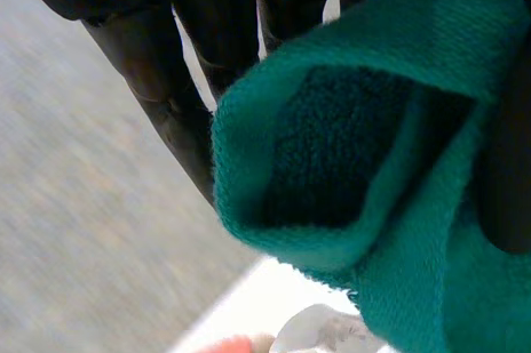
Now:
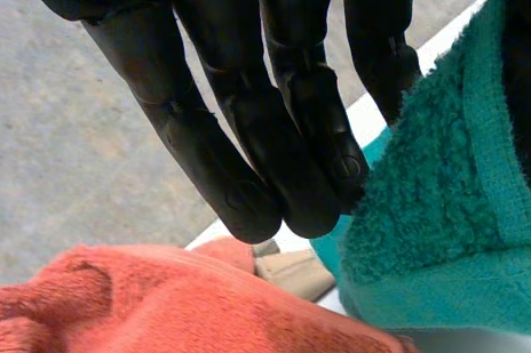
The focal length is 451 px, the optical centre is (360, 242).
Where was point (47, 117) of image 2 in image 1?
[47, 210]
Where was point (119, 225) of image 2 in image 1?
[124, 312]
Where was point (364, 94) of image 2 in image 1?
hidden
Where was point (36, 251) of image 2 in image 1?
[39, 348]
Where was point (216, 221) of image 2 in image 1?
[225, 298]
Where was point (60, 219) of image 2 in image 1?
[63, 312]
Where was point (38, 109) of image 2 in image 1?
[38, 203]
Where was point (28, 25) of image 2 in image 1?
[26, 123]
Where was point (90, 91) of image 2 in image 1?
[90, 180]
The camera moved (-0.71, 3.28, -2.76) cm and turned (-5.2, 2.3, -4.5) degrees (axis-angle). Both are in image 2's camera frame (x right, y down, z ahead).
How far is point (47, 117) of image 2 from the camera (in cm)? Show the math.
Match in image 1: (47, 210)
Lens distortion: small
Corrected for the turn = (47, 210) rotated by (5.2, -2.3, 4.5) degrees = (20, 141)
Shift in x = 20 - 47 = -27 px
Pixels from centre = 20 - 360 = -340 px
Depth = (focal length * move right - pixels from centre * move ahead) / shift = (451 * (-0.71) - (-340) * (-2.76)) / (-27) = (-320.21 - 938.4) / (-27) = -1258.61 / (-27) = 46.6 cm
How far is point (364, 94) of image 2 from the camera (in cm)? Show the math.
Match in image 1: hidden, so can't triangulate
Estimated depth ≈ 61.3 cm
